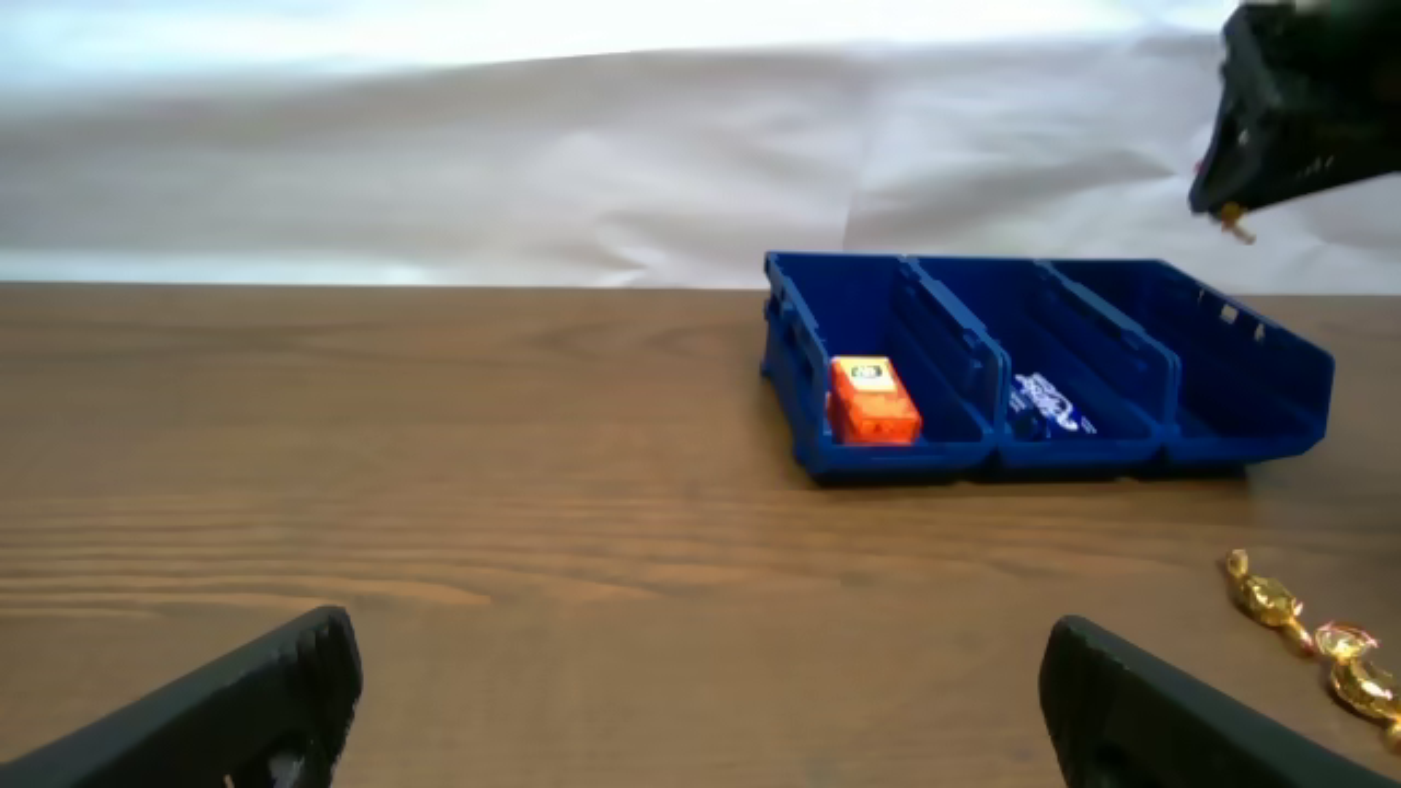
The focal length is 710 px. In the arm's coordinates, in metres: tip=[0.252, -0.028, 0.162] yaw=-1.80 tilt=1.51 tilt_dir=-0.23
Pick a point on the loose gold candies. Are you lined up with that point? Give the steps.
Loose gold candies: pixel (1314, 644)
Where the gripper would land, going straight down: below the picture
Error right in the picture ≈ 0.285 m
Error up in the picture ≈ 0.171 m
Picture right, in the arm's axes = (cos(yaw), sin(yaw)) = (cos(-1.80), sin(-1.80)) = (-0.227, -0.974)
Picture up, in the arm's axes = (-sin(yaw), cos(yaw)) = (0.974, -0.227)
Move = error right * picture right + error up * picture up = 0.285 * (-0.227, -0.974) + 0.171 * (0.974, -0.227) = (0.102, -0.316) m
Goal = tip + move = (0.252, -0.028) + (0.102, -0.316) = (0.354, -0.344) m
Distance to move = sqrt(0.102^2 + (-0.316)^2) = 0.332 m
Lined up (within 0.02 m)? 0.332 >= 0.02, so no
